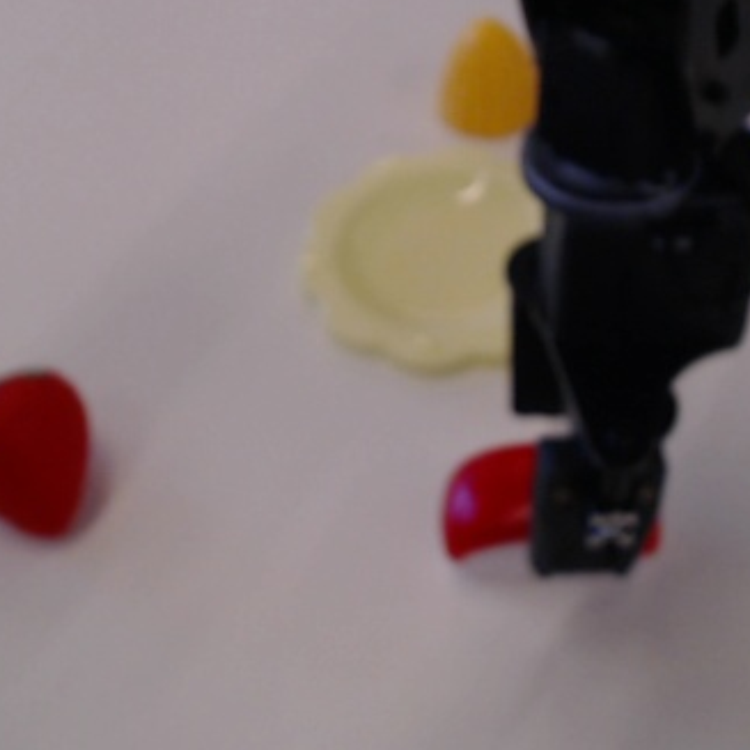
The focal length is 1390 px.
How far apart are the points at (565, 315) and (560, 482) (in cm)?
3.8
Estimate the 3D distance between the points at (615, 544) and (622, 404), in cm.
5.4
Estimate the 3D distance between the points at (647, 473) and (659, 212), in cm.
6.3
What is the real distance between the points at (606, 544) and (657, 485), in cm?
3.5
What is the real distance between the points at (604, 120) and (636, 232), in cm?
2.9
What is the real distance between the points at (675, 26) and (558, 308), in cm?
7.3
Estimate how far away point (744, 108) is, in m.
0.300
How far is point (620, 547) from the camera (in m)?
0.351
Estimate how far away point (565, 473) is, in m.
0.317
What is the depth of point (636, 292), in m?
0.318
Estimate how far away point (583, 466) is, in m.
0.317
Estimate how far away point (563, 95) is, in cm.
29.4
